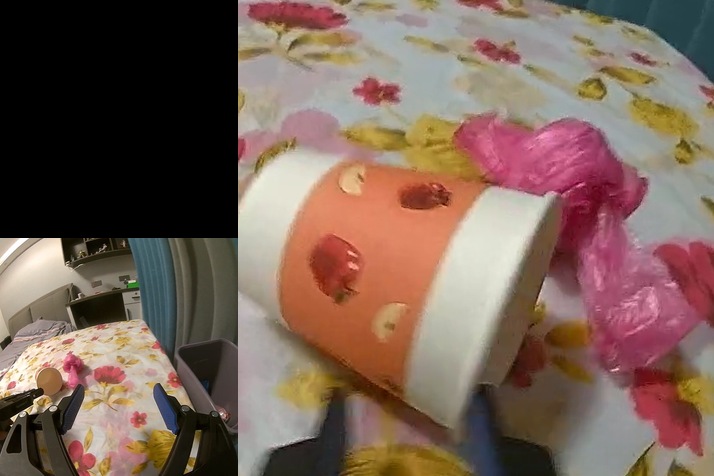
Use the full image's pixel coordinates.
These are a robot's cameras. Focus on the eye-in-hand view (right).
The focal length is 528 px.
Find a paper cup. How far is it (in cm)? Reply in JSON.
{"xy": [392, 287], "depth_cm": 12.2}
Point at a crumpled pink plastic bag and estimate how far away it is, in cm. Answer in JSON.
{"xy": [599, 243], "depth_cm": 18.4}
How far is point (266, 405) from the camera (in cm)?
15.1
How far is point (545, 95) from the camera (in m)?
0.322
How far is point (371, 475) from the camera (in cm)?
14.1
